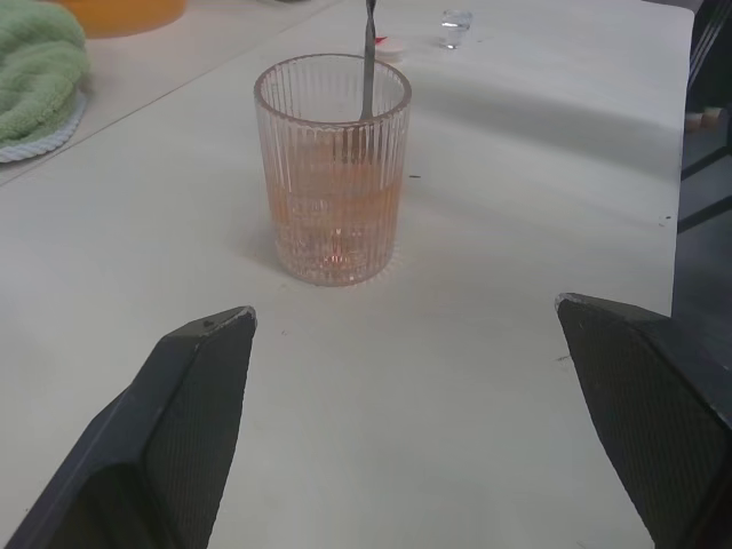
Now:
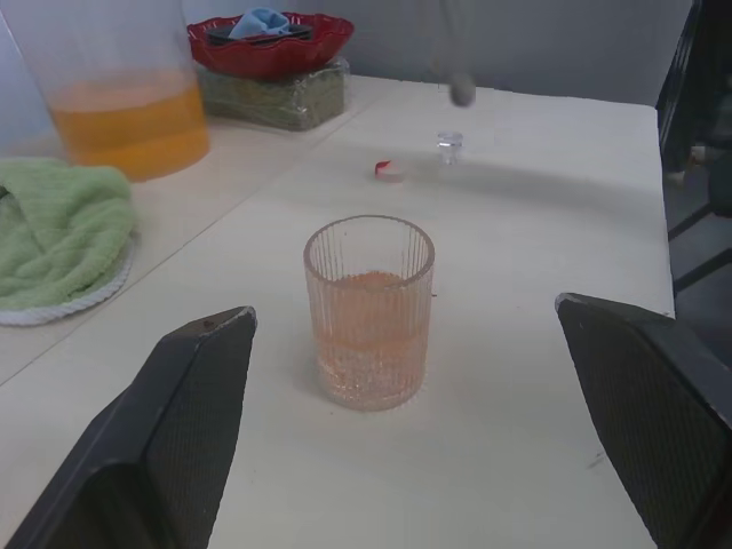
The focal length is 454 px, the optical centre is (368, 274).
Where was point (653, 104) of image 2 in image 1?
[692, 10]
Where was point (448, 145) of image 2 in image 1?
[455, 26]
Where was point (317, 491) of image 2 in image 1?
[257, 362]
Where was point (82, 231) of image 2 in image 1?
[17, 70]
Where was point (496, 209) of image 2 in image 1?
[499, 98]
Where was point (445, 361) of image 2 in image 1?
[419, 245]
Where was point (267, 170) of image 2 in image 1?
[247, 39]
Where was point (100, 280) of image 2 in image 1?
[39, 131]
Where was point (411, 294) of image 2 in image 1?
[380, 141]
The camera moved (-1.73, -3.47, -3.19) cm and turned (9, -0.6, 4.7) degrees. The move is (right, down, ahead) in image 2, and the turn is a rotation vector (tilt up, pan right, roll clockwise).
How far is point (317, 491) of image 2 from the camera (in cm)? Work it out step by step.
In image 1: (257, 362)
Lens distortion: small
Corrected for the turn = (257, 362) rotated by (-9, 0.6, -4.7) degrees = (268, 448)
Shift in x = 268 - 317 = -49 px
Pixels from centre = 268 - 368 = -100 px
Depth = (focal length * move right - pixels from centre * move ahead) / shift = (454 * (-1.73) - (-100) * (-3.19)) / (-49) = (-785.42 - 319) / (-49) = -1104.42 / (-49) = 22.5 cm
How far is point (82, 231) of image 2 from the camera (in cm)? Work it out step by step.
In image 1: (17, 70)
Lens distortion: small
Corrected for the turn = (17, 70) rotated by (-9, 0.6, -4.7) degrees = (30, 179)
Shift in x = 30 - 82 = -52 px
Pixels from centre = 30 - 368 = -338 px
Depth = (focal length * move right - pixels from centre * move ahead) / shift = (454 * (-1.73) - (-338) * (-3.19)) / (-52) = (-785.42 - 1078.22) / (-52) = -1863.64 / (-52) = 35.8 cm
